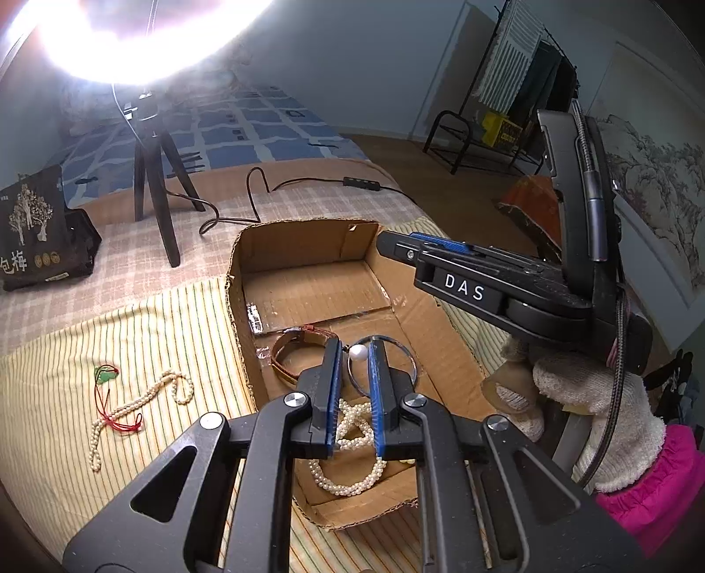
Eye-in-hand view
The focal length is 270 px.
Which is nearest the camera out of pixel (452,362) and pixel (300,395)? Pixel (300,395)
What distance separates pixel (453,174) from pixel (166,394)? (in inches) 73.4 inches
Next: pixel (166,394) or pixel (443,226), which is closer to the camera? Pixel (166,394)
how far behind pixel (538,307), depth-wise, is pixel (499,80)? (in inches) 47.8 inches
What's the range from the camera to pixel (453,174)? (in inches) 64.8 inches
